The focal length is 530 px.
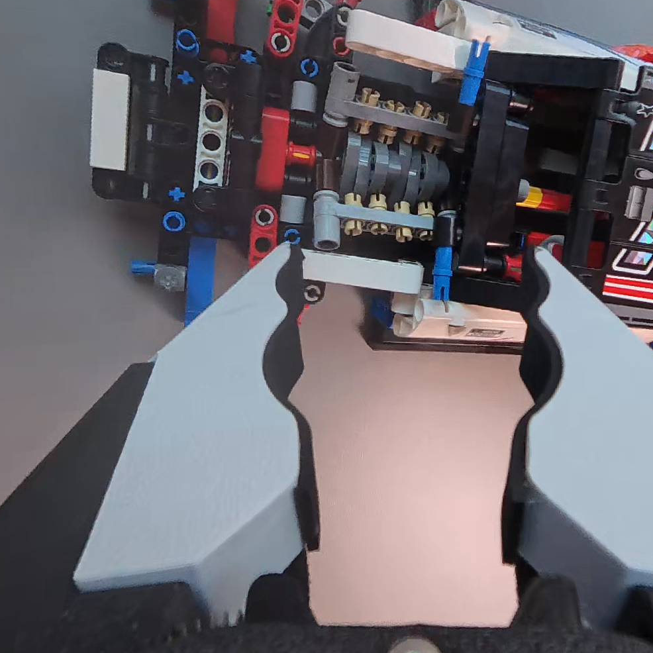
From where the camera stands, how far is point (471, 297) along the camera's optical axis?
0.152 metres

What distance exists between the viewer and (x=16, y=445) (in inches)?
7.35

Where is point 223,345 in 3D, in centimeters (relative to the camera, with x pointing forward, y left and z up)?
(10.1, 1.7, -0.3)

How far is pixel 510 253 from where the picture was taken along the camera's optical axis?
156 millimetres

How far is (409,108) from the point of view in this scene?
152 mm

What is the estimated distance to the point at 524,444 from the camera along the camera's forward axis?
7.5 cm

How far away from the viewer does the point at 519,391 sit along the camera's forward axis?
22.5 cm

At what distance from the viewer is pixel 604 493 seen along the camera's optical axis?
0.218ft

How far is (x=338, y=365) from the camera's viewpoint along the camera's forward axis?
0.204 m

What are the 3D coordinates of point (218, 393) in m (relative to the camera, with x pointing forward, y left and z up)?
(0.091, 0.016, -0.010)

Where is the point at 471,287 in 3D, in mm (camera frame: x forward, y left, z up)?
(151, -44, 12)

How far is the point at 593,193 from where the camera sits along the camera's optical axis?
0.134m
